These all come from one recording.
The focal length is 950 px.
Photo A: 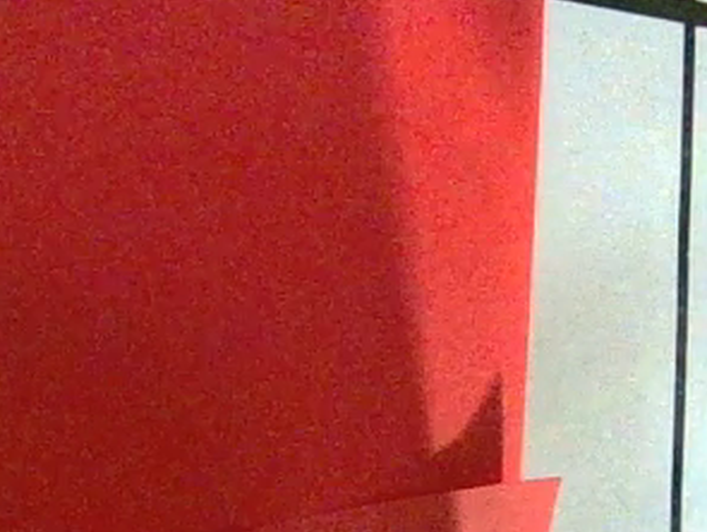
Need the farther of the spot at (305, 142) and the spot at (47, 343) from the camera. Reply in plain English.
The more distant is the spot at (305, 142).
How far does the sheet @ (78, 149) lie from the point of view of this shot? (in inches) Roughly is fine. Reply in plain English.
Somewhere near 3 inches.
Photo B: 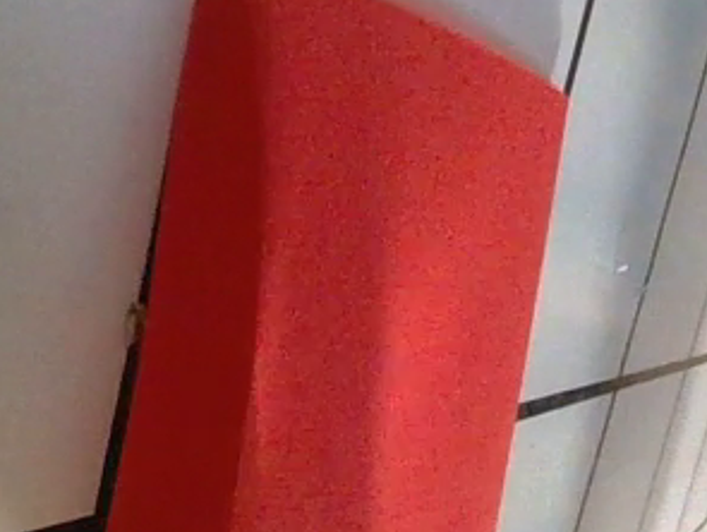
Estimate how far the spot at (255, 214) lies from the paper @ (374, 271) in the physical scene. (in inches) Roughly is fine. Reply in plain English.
I'd say 1 inch.
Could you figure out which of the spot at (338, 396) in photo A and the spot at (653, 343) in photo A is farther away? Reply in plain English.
It's the spot at (653, 343) in photo A.
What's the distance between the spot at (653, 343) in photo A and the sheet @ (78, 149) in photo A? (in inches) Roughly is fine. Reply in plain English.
They're about 4 inches apart.
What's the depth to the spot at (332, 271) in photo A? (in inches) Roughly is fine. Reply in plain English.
Looks like 4 inches.
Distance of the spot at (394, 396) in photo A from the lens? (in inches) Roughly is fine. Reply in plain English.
Close to 4 inches.
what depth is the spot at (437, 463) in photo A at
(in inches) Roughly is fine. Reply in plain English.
Estimated at 5 inches.
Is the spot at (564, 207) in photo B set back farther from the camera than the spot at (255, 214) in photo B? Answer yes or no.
yes
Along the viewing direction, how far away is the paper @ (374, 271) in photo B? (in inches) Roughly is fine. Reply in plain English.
5 inches.
